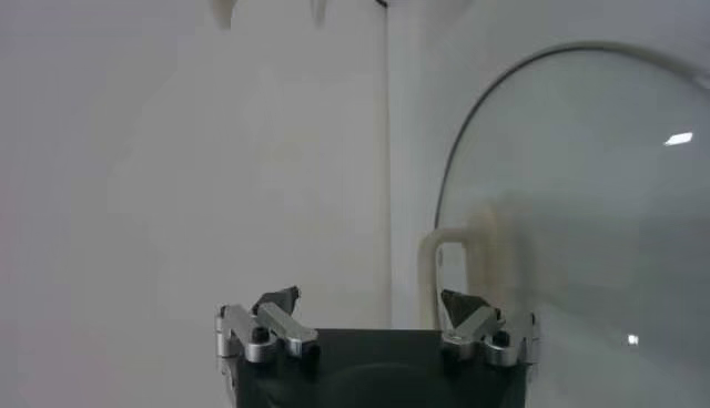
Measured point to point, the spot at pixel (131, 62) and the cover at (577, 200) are 56.3 cm apart.
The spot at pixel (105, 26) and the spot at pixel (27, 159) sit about 20.9 cm from each other.
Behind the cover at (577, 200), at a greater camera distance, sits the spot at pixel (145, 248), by 31.8 cm.
